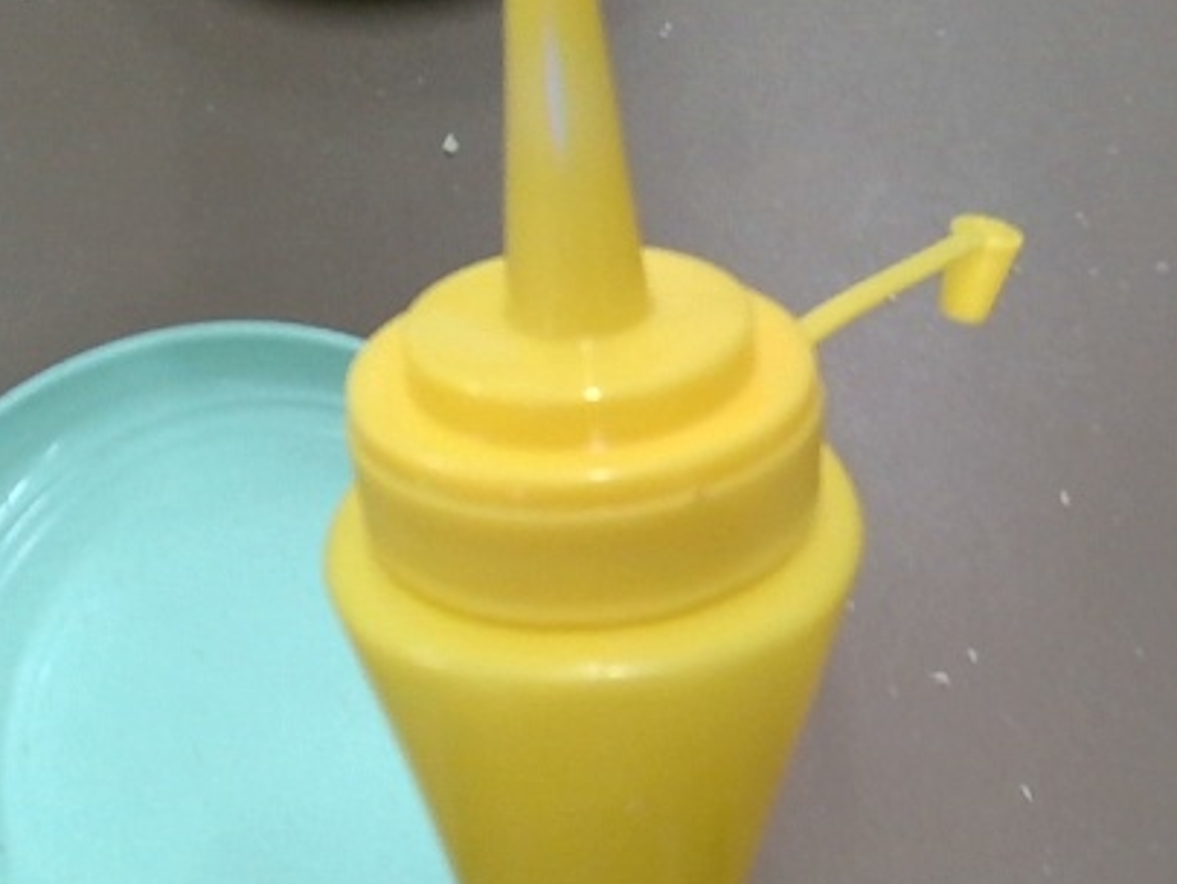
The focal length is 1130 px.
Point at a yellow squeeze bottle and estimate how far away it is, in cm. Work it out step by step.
Position in the image: (585, 583)
Edge pixels: (353, 487), (823, 658)
Apparent size = sqrt((823 - 353)**2 + (658 - 487)**2) = 500 px
Physical size ~ 3.8 cm
Depth = focal length * physical size / apparent size = 1130 * 3.8 / 500 = 8.6 cm
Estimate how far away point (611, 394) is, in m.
0.078
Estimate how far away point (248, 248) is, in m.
0.302
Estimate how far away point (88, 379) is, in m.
0.275
